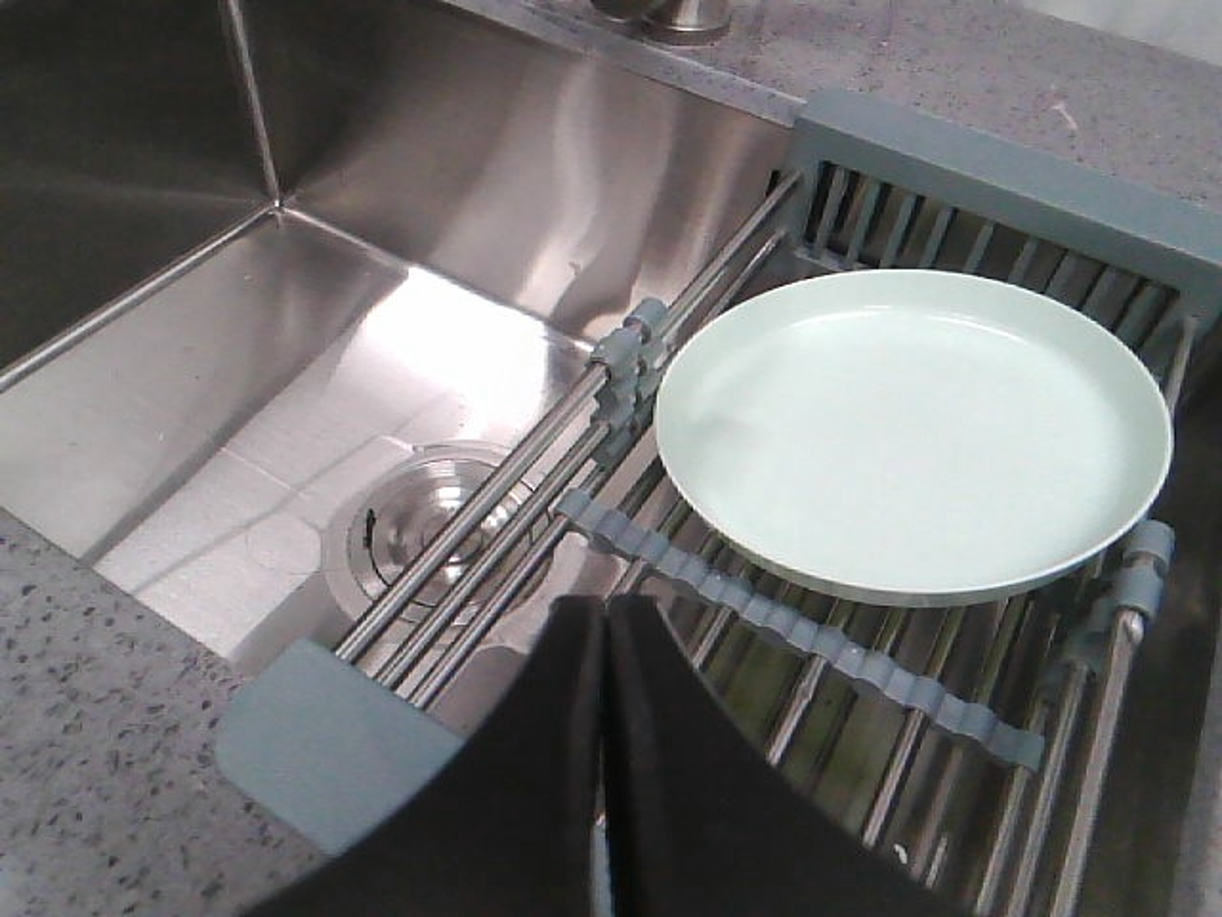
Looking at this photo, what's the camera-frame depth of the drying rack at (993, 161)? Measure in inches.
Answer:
Roughly 15.1 inches.
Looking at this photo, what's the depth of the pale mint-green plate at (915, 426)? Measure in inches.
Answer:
Roughly 14.0 inches.
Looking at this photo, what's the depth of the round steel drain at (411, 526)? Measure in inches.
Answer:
Roughly 19.2 inches.
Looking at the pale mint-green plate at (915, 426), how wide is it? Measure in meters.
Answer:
Roughly 0.166 meters.
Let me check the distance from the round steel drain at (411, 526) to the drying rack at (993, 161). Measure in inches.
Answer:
Roughly 12.7 inches.
